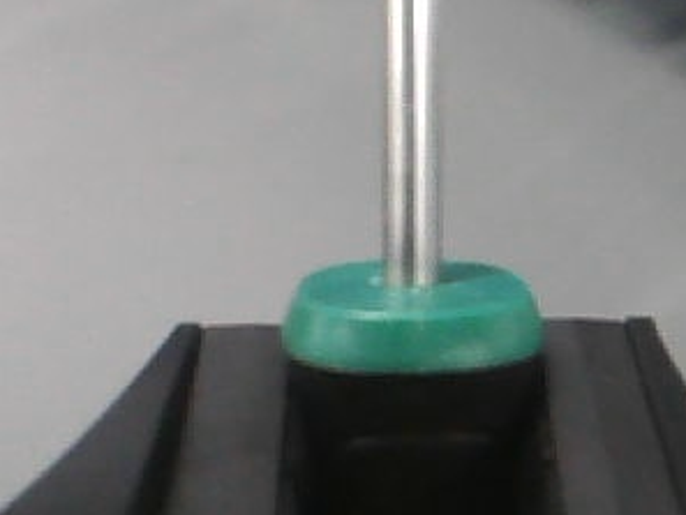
Prompt: which is nearer, pixel (229, 275) or pixel (382, 275)
Response: Pixel (382, 275) is in front.

Prompt: What's the spatial distance between pixel (585, 405) and pixel (285, 169)? In m, please.
Response: I'd say 1.56 meters.

Prompt: Pixel (195, 109) is how far from the camera? In m, please.
Response: 1.73 meters.

Prompt: What distance separates pixel (571, 63) from the camera? In m, please.
Response: Around 1.81 meters.

